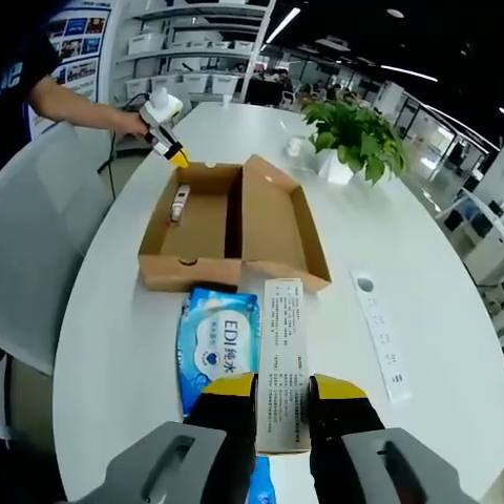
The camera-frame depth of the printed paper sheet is 12cm.
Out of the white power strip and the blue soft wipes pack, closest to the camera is the blue soft wipes pack.
